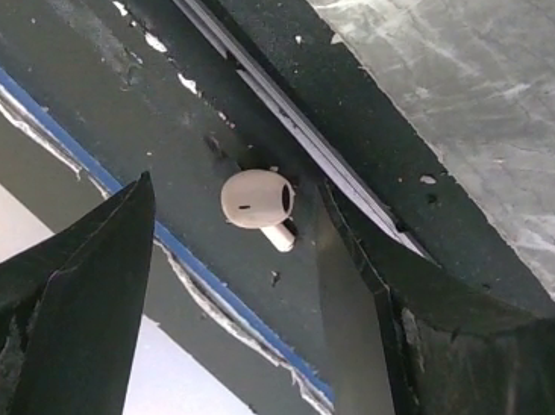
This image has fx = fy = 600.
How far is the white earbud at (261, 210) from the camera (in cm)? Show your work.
Actual size ≈ 1.8 cm
Edges: (223, 210), (291, 210)
Size in pixels = 291 − 223 = 68 px
Distance = focal length × actual size ÷ size in pixels = 600 × 1.8 ÷ 68 = 15.9 cm
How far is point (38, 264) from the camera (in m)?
0.091
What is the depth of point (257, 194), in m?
0.152
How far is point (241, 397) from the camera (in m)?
0.254
